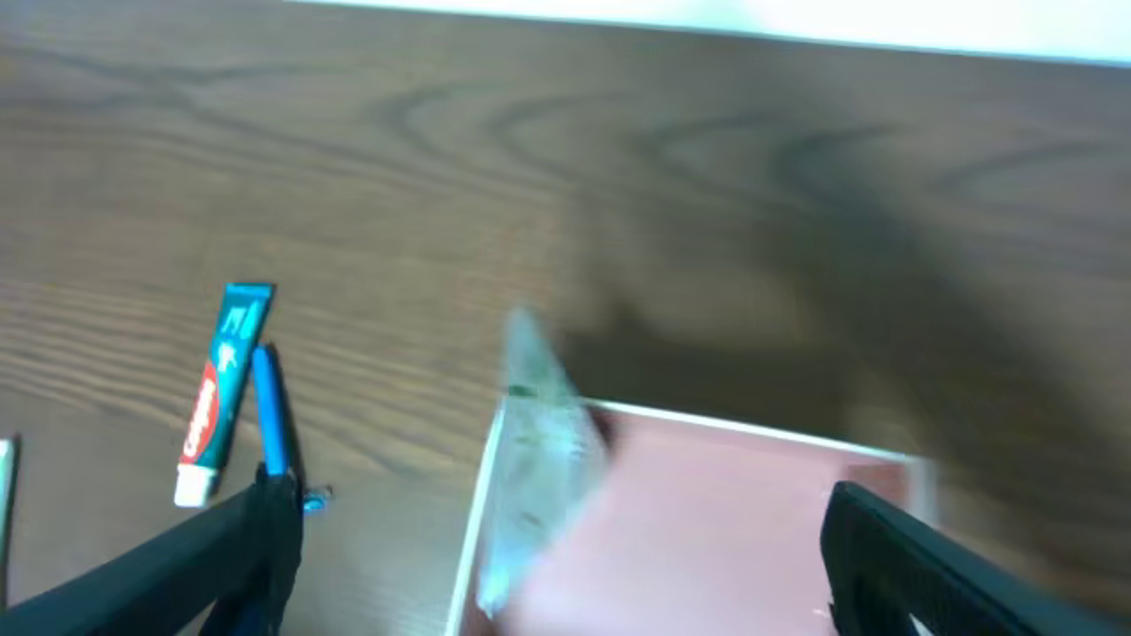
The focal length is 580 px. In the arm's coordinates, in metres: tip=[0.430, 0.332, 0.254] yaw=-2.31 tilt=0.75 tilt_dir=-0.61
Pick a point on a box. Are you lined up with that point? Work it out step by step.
Box: at (684, 555)
Spot straight below the gripper: (614, 510)
Offset right in the picture: about 0.040 m
Offset up in the picture: about -0.024 m
Picture right, in the arm's axes = (cos(yaw), sin(yaw)) = (cos(-2.31), sin(-2.31)) = (-0.674, -0.739)
Picture up, in the arm's axes = (-sin(yaw), cos(yaw)) = (0.739, -0.674)
Move = offset right * picture right + offset up * picture up = 0.040 * (-0.674, -0.739) + (-0.024) * (0.739, -0.674) = (-0.045, -0.013) m
New position = tip + move = (0.430, 0.332) + (-0.045, -0.013) = (0.385, 0.319) m
Length of the move = sqrt((-0.045)^2 + (-0.013)^2) = 0.047 m
Lined up (within 0.02 m)? 0.047 >= 0.02, so no
